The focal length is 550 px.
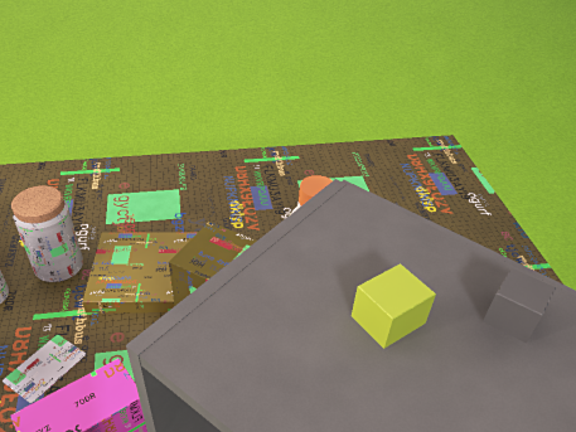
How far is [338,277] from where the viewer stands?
0.278 meters

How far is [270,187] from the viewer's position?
0.959 metres

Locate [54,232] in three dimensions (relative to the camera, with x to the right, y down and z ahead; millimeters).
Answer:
(-307, 22, 706)

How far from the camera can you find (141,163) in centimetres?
99.4

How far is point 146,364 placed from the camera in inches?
9.27

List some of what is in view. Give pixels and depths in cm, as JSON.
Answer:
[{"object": "box", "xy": [83, 421], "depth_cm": 52.5}, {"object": "jar", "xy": [47, 233], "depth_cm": 70.0}]

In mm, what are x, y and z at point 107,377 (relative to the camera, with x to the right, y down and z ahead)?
(-192, 172, 565)

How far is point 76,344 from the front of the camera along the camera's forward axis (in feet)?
2.245

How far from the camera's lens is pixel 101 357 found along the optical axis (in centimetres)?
67.2

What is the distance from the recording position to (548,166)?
2.207 meters

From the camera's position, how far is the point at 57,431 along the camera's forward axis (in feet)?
1.690
